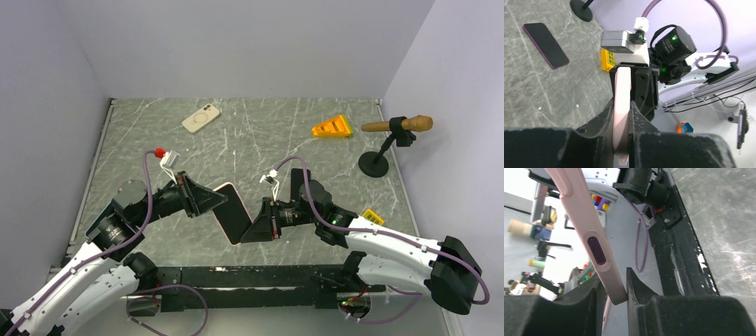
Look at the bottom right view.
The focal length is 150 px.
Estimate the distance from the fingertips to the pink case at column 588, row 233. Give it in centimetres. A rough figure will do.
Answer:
7 cm.
